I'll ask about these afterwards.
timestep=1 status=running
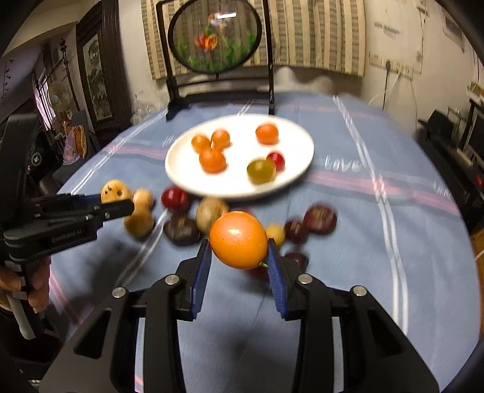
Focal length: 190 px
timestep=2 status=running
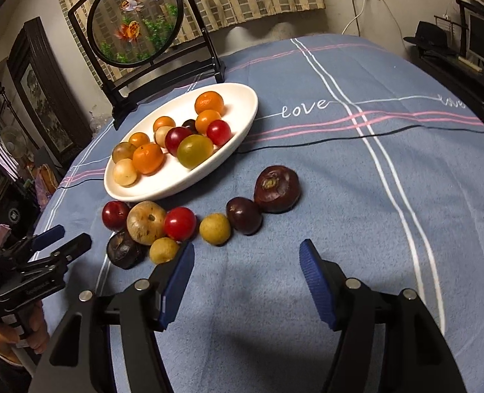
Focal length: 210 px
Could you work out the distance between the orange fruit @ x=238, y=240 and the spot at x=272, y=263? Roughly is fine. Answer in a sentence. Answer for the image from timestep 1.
In the real scene, the orange fruit @ x=238, y=240 and the spot at x=272, y=263 are separated by 2cm, point to point.
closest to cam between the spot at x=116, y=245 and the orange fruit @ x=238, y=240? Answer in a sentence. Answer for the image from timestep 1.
Of the spot at x=116, y=245 and the orange fruit @ x=238, y=240, the shallower in depth is the orange fruit @ x=238, y=240.
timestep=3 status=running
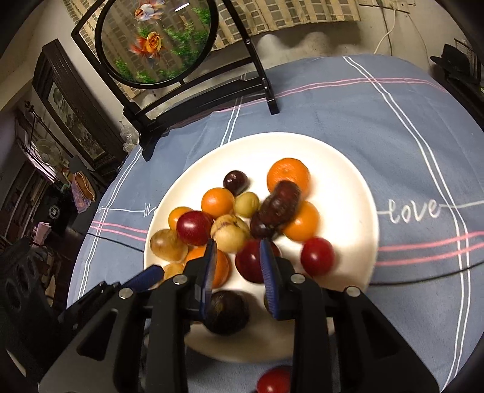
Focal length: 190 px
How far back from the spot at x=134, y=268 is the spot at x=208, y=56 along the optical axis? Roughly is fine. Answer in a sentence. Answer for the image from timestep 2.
The camera's distance to the spot at x=208, y=56 is greater than its distance to the spot at x=134, y=268 by 78cm.
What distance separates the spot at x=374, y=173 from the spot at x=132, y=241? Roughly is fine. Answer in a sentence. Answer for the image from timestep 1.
Measured in 3D, the distance from the spot at x=374, y=173 to the spot at x=132, y=241 is 39cm.
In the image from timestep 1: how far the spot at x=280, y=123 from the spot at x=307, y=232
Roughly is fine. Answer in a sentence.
distance from the spot at x=280, y=123 to the spot at x=307, y=232 is roughly 26cm
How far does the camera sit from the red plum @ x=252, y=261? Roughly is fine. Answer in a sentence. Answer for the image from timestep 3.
Relative to the camera, the red plum @ x=252, y=261 sits at a depth of 14cm.
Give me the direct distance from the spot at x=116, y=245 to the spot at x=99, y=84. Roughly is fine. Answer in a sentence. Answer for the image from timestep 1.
The spot at x=116, y=245 and the spot at x=99, y=84 sit about 172cm from each other.
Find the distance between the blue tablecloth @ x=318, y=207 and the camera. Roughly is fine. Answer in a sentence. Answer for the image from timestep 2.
From where the picture was taken, the blue tablecloth @ x=318, y=207 is about 16cm away.
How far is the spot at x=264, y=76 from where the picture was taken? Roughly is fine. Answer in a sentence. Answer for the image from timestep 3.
The photo places the spot at x=264, y=76 at a depth of 31cm.
